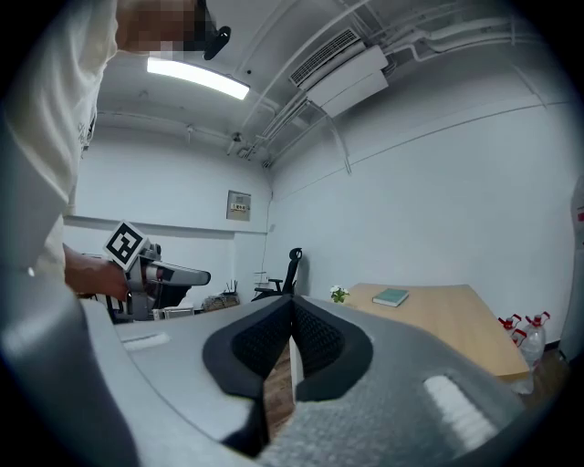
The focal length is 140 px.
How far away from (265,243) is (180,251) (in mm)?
1499

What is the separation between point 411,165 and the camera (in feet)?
3.22

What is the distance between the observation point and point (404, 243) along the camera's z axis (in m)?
1.03

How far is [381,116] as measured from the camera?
3.805 feet

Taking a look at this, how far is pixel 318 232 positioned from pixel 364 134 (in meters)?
1.37

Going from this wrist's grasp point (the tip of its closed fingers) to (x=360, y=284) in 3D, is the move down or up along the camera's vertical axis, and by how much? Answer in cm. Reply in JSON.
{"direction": "down", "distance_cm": 47.4}

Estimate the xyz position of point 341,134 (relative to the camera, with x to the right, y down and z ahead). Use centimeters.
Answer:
(67.2, -132.4, 161.5)

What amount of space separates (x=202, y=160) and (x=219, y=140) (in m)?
0.48

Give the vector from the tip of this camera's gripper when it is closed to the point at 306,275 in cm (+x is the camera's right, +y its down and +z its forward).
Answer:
(20.1, 60.2, 183.6)

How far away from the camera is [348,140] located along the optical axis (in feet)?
5.06

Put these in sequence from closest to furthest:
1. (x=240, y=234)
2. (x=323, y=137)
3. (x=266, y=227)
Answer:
1. (x=323, y=137)
2. (x=240, y=234)
3. (x=266, y=227)

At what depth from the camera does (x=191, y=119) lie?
1.52 m

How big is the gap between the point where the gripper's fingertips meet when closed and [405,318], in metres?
0.76

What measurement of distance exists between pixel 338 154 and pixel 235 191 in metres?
1.82

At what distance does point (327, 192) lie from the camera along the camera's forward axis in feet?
5.73

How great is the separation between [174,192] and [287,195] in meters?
1.88

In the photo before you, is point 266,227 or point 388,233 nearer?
point 388,233

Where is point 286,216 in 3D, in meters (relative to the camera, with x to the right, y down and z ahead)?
(-0.117, -0.249, 2.394)

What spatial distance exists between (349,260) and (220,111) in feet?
9.04

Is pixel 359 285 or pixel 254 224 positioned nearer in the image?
pixel 359 285

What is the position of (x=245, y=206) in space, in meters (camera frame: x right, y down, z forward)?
(-0.882, -0.449, 2.455)

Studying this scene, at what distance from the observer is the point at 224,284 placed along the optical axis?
214.1 centimetres

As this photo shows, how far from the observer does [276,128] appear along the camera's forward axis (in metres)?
1.88

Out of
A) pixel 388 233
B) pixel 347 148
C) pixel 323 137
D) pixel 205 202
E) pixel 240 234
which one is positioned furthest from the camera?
pixel 240 234

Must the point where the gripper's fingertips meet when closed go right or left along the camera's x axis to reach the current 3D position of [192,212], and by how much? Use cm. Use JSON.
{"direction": "left", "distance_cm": 157.2}

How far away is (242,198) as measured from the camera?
2435mm

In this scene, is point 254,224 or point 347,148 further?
point 254,224
